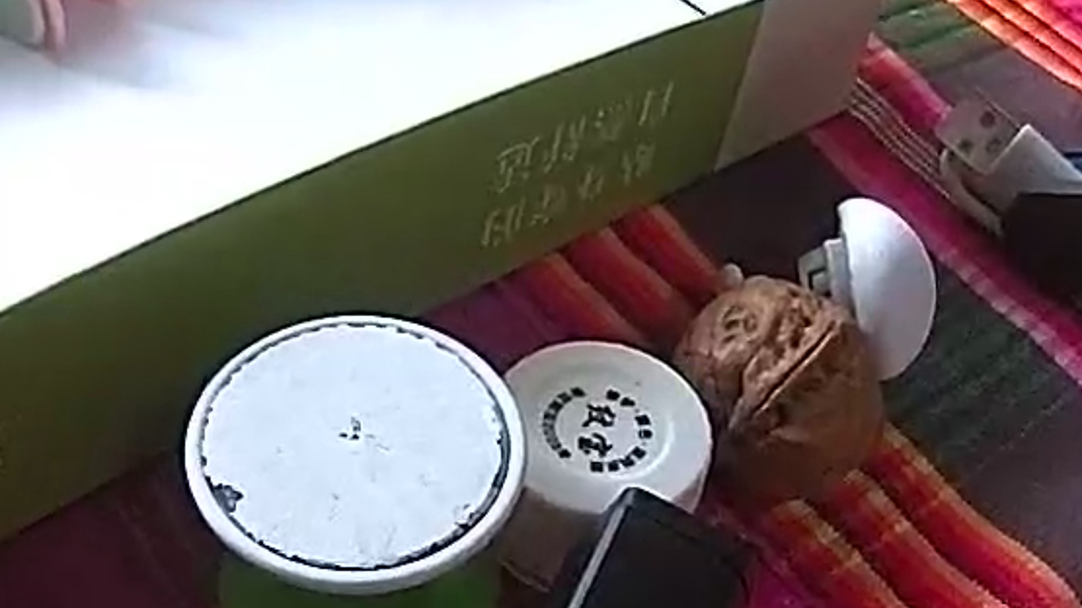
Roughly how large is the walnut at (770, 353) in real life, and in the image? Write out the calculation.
Real span ≈ 2.8 cm
Edges: (740, 281), (825, 484)
Span in the image = √((825 - 740)² + (484 - 281)²) = 220 px
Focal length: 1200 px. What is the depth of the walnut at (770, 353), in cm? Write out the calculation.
Depth = focal length × real span / span in the image = 1200 × 2.8 / 220 = 15.3 cm
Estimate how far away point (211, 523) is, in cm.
11.0
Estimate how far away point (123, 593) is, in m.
0.14
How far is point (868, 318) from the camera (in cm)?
15.8
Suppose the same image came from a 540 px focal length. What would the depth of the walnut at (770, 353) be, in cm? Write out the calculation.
Depth = focal length × real span / span in the image = 540 × 2.8 / 220 = 6.9 cm
